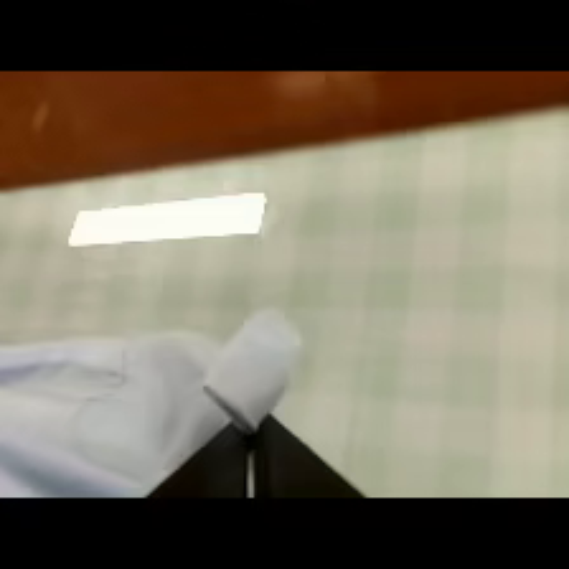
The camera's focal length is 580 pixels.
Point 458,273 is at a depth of 0.49 meters.
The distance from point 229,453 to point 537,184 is 0.44 meters.
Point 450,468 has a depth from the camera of 0.44 meters.
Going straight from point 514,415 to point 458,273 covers 0.13 meters.
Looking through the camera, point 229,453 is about 0.16 meters away.
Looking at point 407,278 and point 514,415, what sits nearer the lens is point 514,415.
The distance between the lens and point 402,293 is 0.51 meters.
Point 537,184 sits 0.49 meters from the camera.
